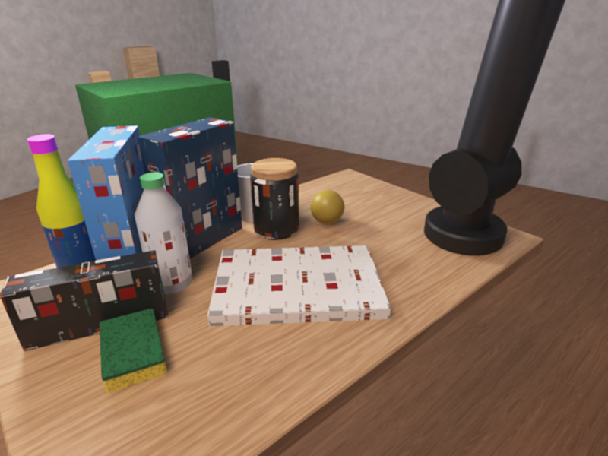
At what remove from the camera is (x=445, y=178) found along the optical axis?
2.259 ft

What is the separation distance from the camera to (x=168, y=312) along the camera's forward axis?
57.9 cm

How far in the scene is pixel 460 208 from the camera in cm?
68.6

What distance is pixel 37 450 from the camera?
1.310 feet

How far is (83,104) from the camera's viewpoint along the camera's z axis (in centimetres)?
171.1

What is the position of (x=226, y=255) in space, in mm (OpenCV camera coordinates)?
(-128, 45, 677)

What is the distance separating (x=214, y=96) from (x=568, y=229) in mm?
1821

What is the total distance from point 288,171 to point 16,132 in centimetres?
240.6

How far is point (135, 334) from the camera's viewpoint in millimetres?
504

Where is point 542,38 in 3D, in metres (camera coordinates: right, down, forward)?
(0.321, -0.255, 0.556)

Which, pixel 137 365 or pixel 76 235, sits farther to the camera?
pixel 76 235

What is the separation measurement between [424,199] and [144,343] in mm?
656

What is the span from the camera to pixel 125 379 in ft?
1.503

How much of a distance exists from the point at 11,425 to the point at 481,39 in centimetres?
271.7

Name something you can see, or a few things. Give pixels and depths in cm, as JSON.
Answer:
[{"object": "bottle", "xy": [163, 232], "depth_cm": 57.1}, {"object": "box", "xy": [110, 189], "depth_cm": 53.9}]

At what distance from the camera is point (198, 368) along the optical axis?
489mm

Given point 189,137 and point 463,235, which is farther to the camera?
point 463,235

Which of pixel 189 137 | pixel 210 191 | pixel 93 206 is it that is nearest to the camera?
pixel 93 206
